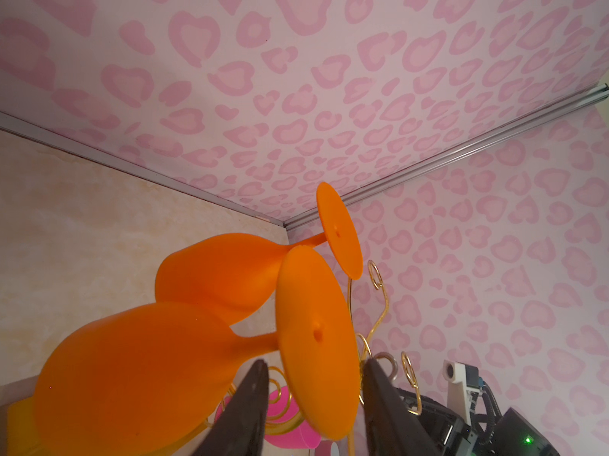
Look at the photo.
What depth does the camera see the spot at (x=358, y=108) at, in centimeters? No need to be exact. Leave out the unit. 50
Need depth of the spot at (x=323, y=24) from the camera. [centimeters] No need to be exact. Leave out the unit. 34
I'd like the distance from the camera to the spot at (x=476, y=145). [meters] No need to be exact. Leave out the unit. 0.72
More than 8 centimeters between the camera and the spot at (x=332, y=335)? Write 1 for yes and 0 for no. 1
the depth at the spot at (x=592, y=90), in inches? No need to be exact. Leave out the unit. 24
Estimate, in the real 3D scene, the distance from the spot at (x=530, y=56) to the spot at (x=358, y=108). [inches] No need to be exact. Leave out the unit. 14
